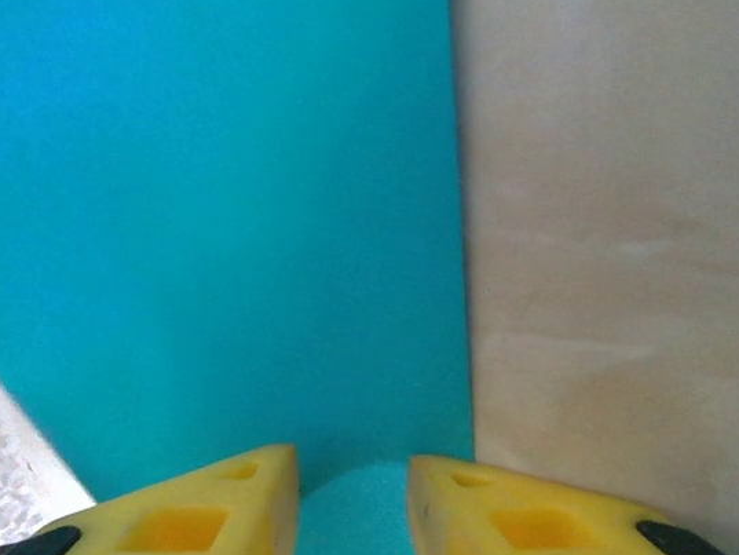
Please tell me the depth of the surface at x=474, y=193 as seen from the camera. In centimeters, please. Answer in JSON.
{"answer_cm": 6.8}
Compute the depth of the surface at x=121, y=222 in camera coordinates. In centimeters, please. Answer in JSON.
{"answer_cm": 9.1}
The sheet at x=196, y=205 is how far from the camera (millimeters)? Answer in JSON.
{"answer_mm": 84}
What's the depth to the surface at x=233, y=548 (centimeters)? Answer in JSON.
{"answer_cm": 6.0}
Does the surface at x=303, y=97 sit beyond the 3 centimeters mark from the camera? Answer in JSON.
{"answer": true}
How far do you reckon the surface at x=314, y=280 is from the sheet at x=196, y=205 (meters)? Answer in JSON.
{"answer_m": 0.022}
